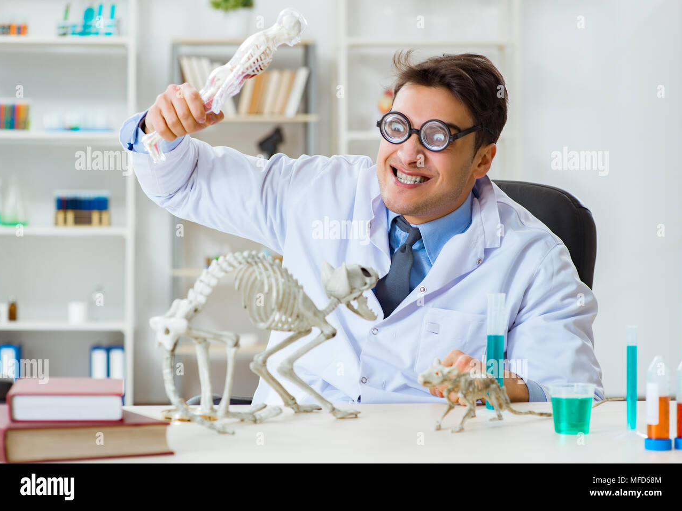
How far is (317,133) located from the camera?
3.81 meters

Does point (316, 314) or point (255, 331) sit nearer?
point (316, 314)

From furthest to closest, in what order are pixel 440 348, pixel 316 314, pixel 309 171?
pixel 309 171 > pixel 440 348 > pixel 316 314

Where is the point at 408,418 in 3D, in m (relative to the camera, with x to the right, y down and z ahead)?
(0.10, 0.25, 1.08)

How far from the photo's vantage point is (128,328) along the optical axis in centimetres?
353

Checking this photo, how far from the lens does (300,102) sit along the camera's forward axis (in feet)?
12.3

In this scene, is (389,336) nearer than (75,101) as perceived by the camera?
Yes

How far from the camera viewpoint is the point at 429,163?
1.61 m

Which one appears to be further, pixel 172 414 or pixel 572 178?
pixel 572 178

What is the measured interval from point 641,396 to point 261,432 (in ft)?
9.87

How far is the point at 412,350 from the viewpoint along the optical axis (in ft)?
4.89

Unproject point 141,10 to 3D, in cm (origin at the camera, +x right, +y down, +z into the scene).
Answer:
(-107, -131, 386)

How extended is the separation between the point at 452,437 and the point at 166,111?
0.81 meters

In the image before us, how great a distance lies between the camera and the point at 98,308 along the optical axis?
3.77m

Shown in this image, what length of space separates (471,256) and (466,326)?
158mm

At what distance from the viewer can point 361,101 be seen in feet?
13.0

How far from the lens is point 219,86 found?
1.19 m

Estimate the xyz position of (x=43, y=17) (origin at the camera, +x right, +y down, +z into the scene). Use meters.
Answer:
(-1.57, -1.26, 3.81)

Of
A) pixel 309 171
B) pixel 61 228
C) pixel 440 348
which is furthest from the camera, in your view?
pixel 61 228

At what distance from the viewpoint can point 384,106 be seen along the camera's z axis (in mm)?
3691

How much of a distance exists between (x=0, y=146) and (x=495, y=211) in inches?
119

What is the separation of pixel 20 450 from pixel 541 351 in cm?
96

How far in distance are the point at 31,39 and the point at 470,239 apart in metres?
2.82
